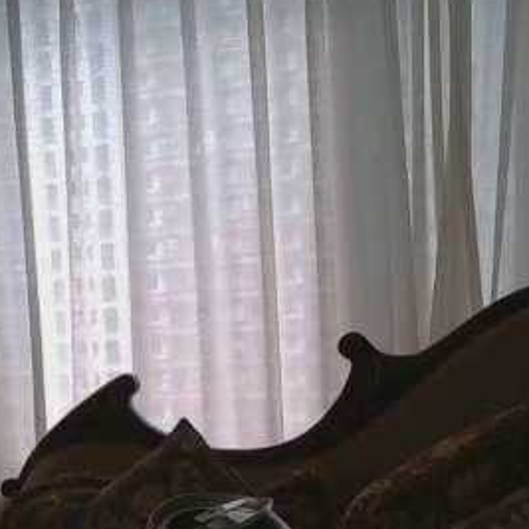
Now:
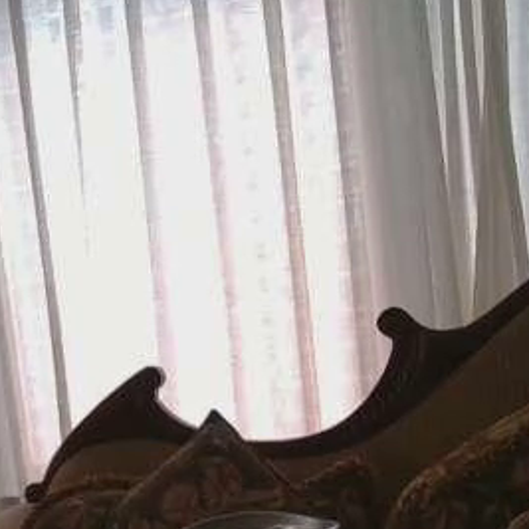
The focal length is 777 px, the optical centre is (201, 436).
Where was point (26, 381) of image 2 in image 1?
[5, 381]
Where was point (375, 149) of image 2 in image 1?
[346, 182]
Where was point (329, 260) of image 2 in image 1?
[299, 283]
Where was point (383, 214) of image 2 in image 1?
[351, 244]
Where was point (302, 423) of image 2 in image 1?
[264, 434]
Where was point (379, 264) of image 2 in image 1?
[345, 289]
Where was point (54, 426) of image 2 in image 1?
[29, 426]
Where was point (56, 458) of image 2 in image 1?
[32, 456]
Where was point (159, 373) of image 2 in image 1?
[134, 380]
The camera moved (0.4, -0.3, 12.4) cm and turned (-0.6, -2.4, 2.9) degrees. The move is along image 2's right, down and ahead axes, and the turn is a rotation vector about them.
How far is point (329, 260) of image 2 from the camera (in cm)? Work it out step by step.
In image 1: (299, 283)
Lens distortion: small
Without the rotation = (299, 283) rotated by (0.6, 2.4, -2.9) degrees = (324, 268)
Parallax in y = 268 - 260 = 8 px, too small to triangulate
Depth by eye: about 218.3 cm
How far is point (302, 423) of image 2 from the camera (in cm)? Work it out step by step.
In image 1: (264, 434)
Lens distortion: small
Without the rotation = (264, 434) rotated by (0.6, 2.4, -2.9) degrees = (296, 422)
Parallax in x = 296 - 302 = -6 px, too small to triangulate
Depth by eye: about 225.8 cm
